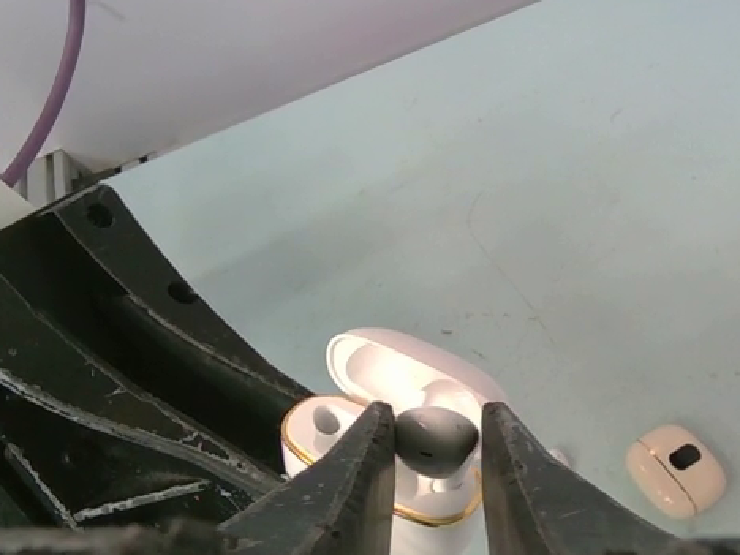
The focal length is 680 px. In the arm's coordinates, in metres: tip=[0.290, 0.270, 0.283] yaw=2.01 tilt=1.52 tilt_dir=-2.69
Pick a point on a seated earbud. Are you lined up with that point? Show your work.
Seated earbud: at (435, 434)
Spot straight below the gripper: (435, 414)
Gap right in the picture ≈ 0.000 m
Gap up in the picture ≈ -0.007 m
Picture right, in the arm's axes = (cos(yaw), sin(yaw)) = (cos(2.01), sin(2.01)) = (-0.425, 0.905)
Picture up, in the arm's axes = (-sin(yaw), cos(yaw)) = (-0.905, -0.425)
Move = gap right · picture right + gap up · picture up = 0.000 · (-0.425, 0.905) + (-0.007) · (-0.905, -0.425) = (0.006, 0.003) m
New position = tip + move = (0.290, 0.270) + (0.006, 0.003) = (0.296, 0.273) m
Length of the move = √(0.006² + 0.003²) = 0.007 m
Lined up (within 0.02 m)? 0.007 < 0.02, so yes
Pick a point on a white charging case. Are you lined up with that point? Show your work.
White charging case: at (392, 370)
Spot straight below the gripper: (435, 414)
Gap right in the picture ≈ -0.013 m
Gap up in the picture ≈ 0.021 m
Picture right, in the arm's axes = (cos(yaw), sin(yaw)) = (cos(2.01), sin(2.01)) = (-0.425, 0.905)
Picture up, in the arm's axes = (-sin(yaw), cos(yaw)) = (-0.905, -0.425)
Move = gap right · picture right + gap up · picture up = -0.013 · (-0.425, 0.905) + 0.021 · (-0.905, -0.425) = (-0.013, -0.021) m
New position = tip + move = (0.290, 0.270) + (-0.013, -0.021) = (0.277, 0.249) m
Length of the move = √((-0.013)² + (-0.021)²) = 0.025 m
Lined up (within 0.02 m)? 0.025 ≥ 0.02, so no
